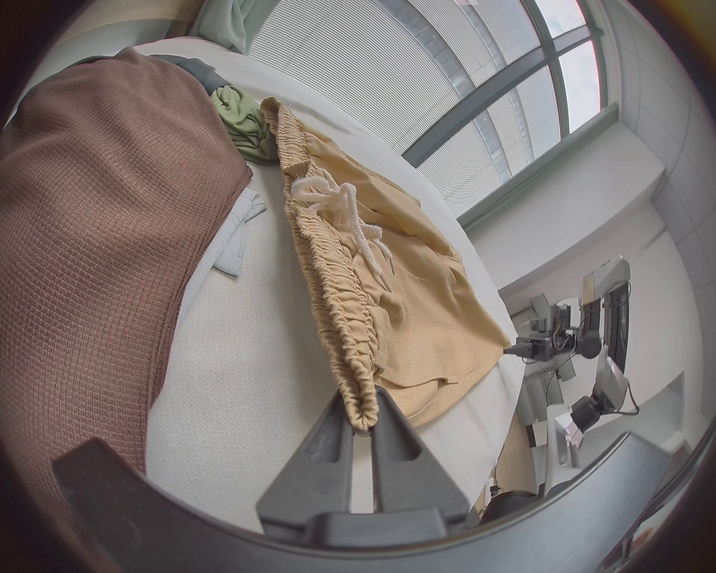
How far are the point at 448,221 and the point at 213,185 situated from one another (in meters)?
0.94

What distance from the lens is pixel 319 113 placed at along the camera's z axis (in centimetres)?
40.1

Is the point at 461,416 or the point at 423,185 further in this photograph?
the point at 423,185

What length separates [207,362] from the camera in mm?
79

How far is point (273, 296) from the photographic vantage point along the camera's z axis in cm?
12.3

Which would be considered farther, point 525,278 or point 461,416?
point 525,278

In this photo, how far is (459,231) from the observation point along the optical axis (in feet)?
3.16

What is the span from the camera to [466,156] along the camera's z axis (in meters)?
1.24

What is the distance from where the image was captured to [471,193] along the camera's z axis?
1.60m

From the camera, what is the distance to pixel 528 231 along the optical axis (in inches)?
57.18

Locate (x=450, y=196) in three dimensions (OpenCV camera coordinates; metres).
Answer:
(0.875, -0.852, 1.604)

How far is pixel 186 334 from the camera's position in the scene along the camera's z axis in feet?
0.25

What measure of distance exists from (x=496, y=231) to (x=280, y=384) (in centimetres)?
225.8

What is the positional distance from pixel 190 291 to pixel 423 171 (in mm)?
1668

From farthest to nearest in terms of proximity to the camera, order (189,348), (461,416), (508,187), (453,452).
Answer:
(508,187)
(461,416)
(453,452)
(189,348)

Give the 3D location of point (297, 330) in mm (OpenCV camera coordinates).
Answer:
(-40, 29, 124)

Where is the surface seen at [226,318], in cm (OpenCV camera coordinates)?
(-7.4, 1.8, 9.6)

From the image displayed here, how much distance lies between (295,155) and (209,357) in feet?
0.53

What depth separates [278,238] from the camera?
0.15 metres

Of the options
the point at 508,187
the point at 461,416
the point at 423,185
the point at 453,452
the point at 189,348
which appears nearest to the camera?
the point at 189,348

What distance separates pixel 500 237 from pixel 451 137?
3.734 ft

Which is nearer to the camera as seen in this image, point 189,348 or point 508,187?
point 189,348

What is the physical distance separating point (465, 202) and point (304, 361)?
6.996ft
